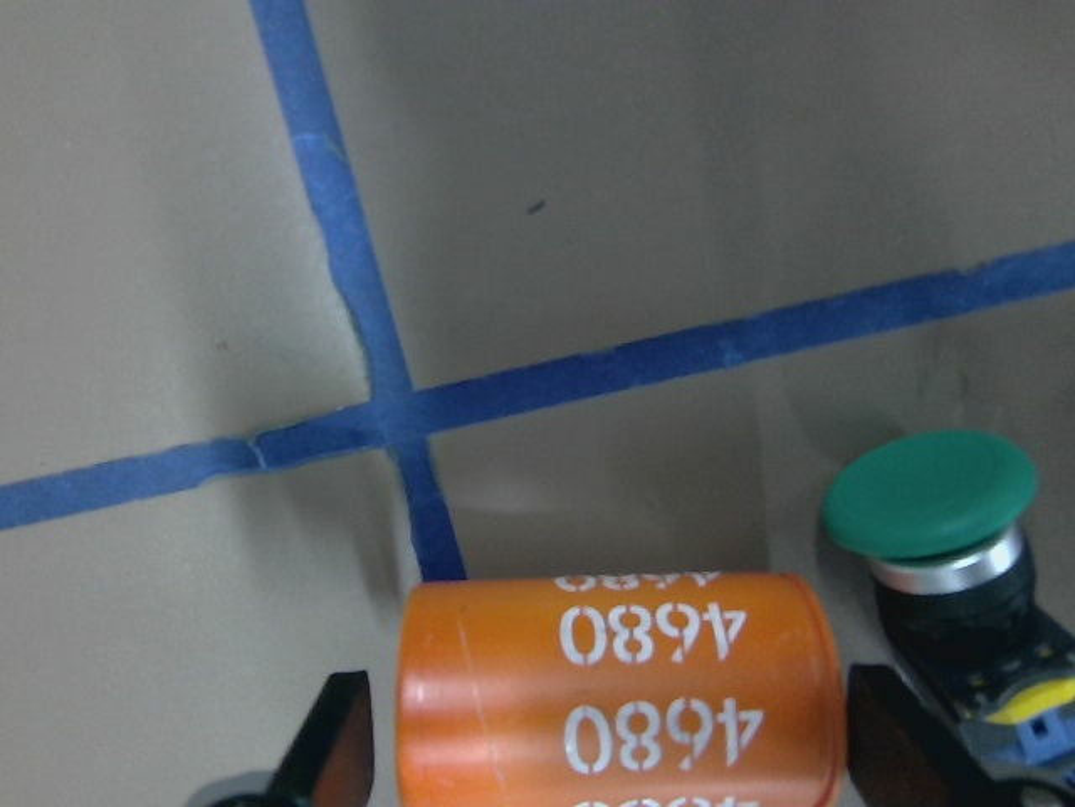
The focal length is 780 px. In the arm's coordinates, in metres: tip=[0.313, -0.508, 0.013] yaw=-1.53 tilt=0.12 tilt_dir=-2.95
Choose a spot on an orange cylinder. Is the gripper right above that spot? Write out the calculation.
Orange cylinder: pixel (632, 690)
Spot straight below the gripper: (602, 686)
Error right in the image ≈ 0.004 m
Error up in the image ≈ 0.013 m
Image right, in the arm's axes = (cos(yaw), sin(yaw)) = (cos(-1.53), sin(-1.53)) = (0.041, -0.999)
Image up, in the arm's axes = (-sin(yaw), cos(yaw)) = (0.999, 0.041)
Move = error right × image right + error up × image up = 0.004 × (0.041, -0.999) + 0.013 × (0.999, 0.041) = (0.013, -0.003) m
Goal = tip + move = (0.313, -0.508) + (0.013, -0.003) = (0.326, -0.511) m
Length of the move = √(0.013² + (-0.003)²) = 0.013 m
Lined up (within 0.02 m)? 0.013 < 0.02, so yes
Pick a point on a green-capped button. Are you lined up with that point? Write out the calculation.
Green-capped button: pixel (938, 491)
Spot straight below the gripper: (602, 686)
Error right in the image ≈ 0.063 m
Error up in the image ≈ 0.042 m
Image right, in the arm's axes = (cos(yaw), sin(yaw)) = (cos(-1.53), sin(-1.53)) = (0.041, -0.999)
Image up, in the arm's axes = (-sin(yaw), cos(yaw)) = (0.999, 0.041)
Move = error right × image right + error up × image up = 0.063 × (0.041, -0.999) + 0.042 × (0.999, 0.041) = (0.045, -0.061) m
Goal = tip + move = (0.313, -0.508) + (0.045, -0.061) = (0.358, -0.569) m
Length of the move = √(0.045² + (-0.061)²) = 0.076 m
Lined up (within 0.02 m)? 0.076 ≥ 0.02, so no
